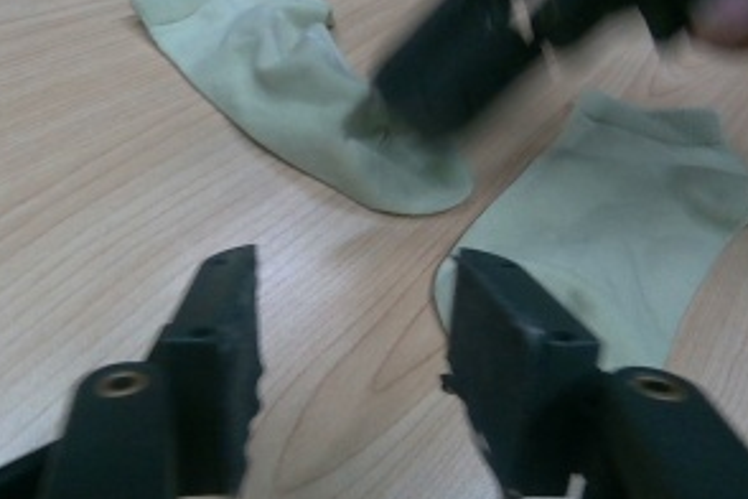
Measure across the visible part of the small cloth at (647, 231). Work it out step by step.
Real span: about 7.6 cm
Edges: (548, 151), (702, 276)
Apparent span = sqrt((702 - 548)^2 + (276 - 151)^2) = 198 px
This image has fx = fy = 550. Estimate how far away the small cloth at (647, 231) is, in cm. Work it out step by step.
Depth = focal length * real span / apparent span = 550 * 7.6 / 198 = 21.1 cm
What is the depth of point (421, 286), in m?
0.183
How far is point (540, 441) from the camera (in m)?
0.074
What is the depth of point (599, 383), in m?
0.071
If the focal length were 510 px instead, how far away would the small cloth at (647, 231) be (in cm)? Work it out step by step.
Depth = focal length * real span / apparent span = 510 * 7.6 / 198 = 19.6 cm
